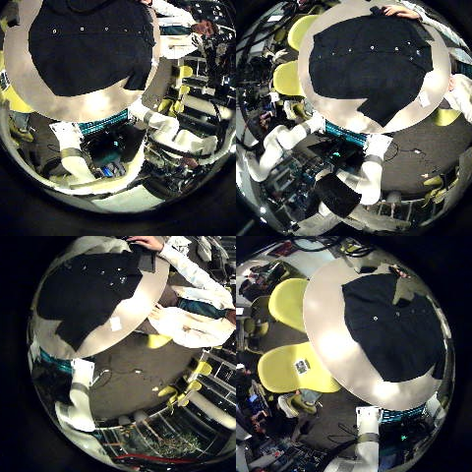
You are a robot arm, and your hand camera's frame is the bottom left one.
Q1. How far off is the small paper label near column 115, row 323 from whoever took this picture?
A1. 0.305 metres.

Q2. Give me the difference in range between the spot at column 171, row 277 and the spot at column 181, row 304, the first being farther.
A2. 0.243 metres.

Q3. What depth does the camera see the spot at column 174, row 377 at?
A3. 1.901 metres.

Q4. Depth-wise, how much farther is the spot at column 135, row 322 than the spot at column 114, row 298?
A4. 0.055 metres.

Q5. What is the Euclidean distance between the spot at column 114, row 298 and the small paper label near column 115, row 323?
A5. 0.098 metres.

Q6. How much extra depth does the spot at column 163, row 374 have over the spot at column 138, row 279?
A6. 1.452 metres.

